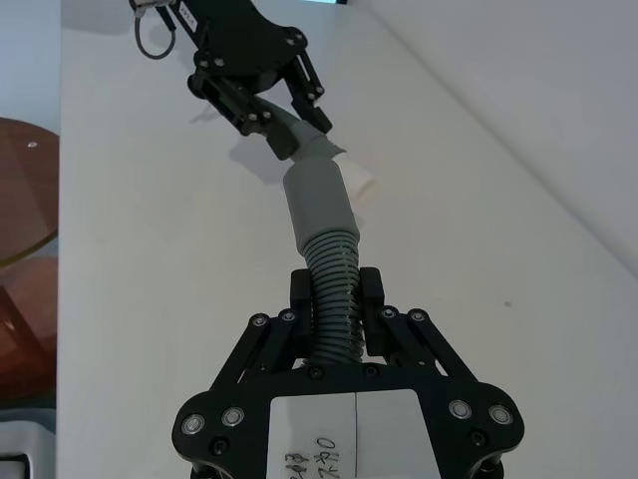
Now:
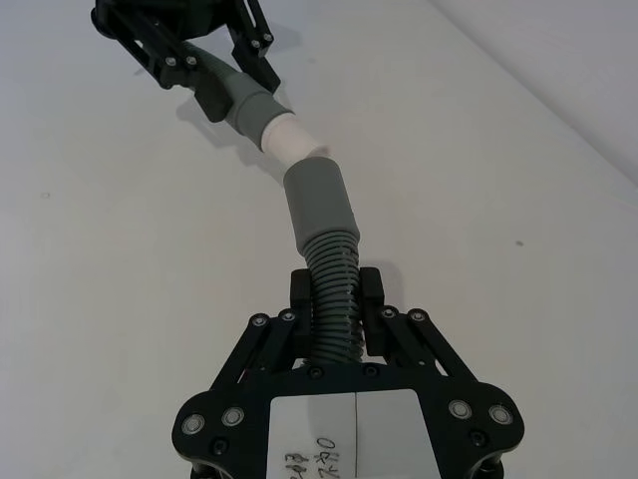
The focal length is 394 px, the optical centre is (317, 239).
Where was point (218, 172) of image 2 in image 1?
[240, 228]
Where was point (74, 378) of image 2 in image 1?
[103, 411]
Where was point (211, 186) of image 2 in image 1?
[234, 241]
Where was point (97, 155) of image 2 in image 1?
[132, 205]
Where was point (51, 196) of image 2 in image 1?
[89, 240]
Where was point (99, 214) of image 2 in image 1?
[132, 260]
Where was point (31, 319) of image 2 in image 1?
[67, 354]
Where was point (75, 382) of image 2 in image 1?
[104, 415]
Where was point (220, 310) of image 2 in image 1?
hidden
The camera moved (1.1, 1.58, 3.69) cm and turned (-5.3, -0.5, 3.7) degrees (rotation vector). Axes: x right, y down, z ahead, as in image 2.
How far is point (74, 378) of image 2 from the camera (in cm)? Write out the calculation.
Same point in image 1: (103, 411)
Lens distortion: small
With the camera's turn undone = (103, 411) rotated by (5.3, 0.5, -3.7) degrees = (125, 381)
Shift in x = 125 − 74 = 51 px
Pixels from centre = 125 − 317 = -192 px
Depth = (focal length × move right − pixels from centre × move ahead) ÷ shift = (394 × 1.1 − (-192) × 3.69) ÷ 51 = (433.4 − (-708.48)) ÷ 51 = 1141.88 ÷ 51 = 22.4 cm
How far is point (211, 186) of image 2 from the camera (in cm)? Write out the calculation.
Same point in image 1: (234, 241)
Lens distortion: small
With the camera's turn undone = (234, 241) rotated by (5.3, 0.5, -3.7) degrees = (236, 210)
Shift in x = 236 − 211 = 25 px
Pixels from centre = 236 − 317 = -81 px
Depth = (focal length × move right − pixels from centre × move ahead) ÷ shift = (394 × 1.1 − (-81) × 3.69) ÷ 25 = (433.4 − (-298.89)) ÷ 25 = 732.29 ÷ 25 = 29.3 cm
